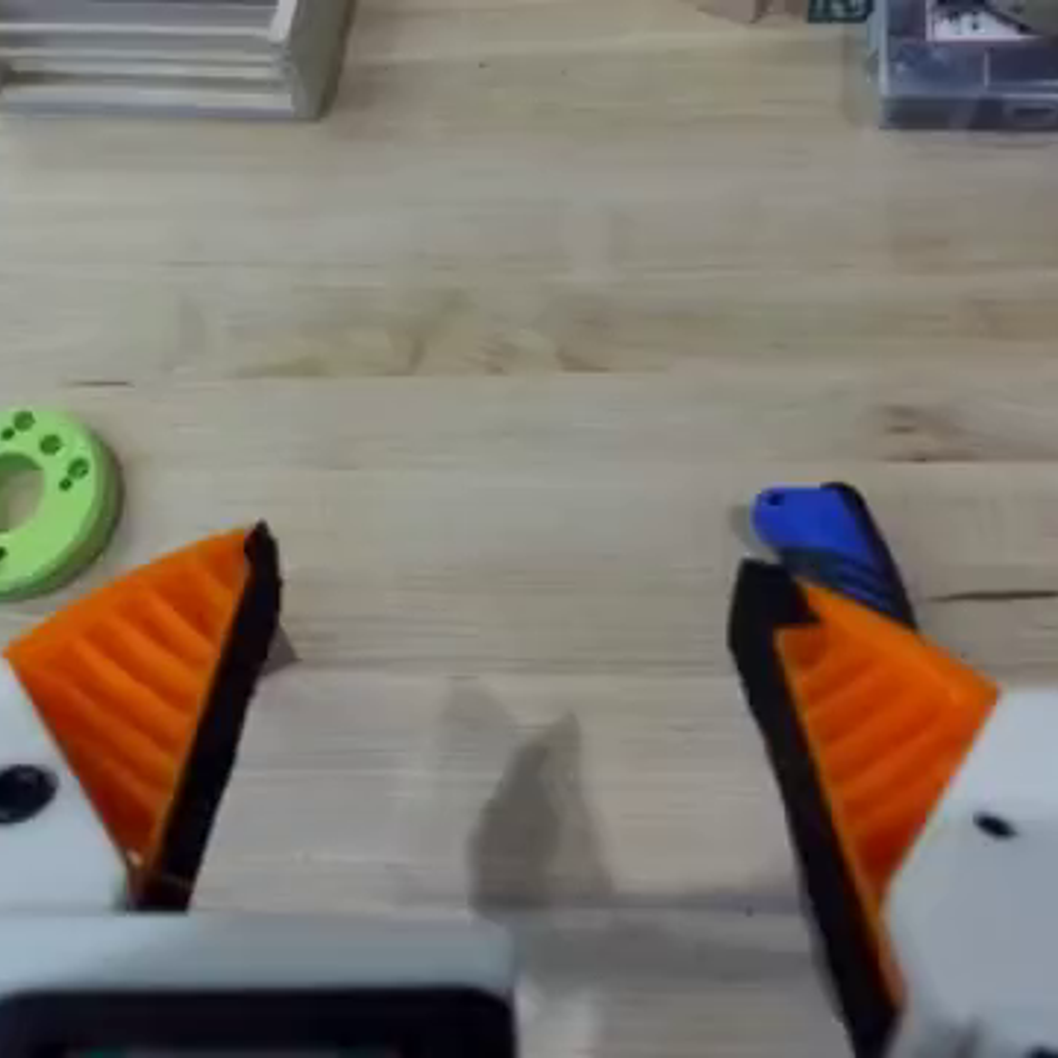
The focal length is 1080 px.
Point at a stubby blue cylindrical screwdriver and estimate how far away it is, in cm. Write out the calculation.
Position in the image: (827, 542)
Edges: (752, 499), (895, 562)
Apparent size = sqrt((895 - 752)^2 + (562 - 499)^2) = 156 px
Physical size ≈ 5.8 cm
Distance = focal length * physical size / apparent size = 1080 * 5.8 / 156 = 40.2 cm
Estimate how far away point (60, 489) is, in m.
0.470
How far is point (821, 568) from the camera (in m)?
0.404
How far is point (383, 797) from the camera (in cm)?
42.6
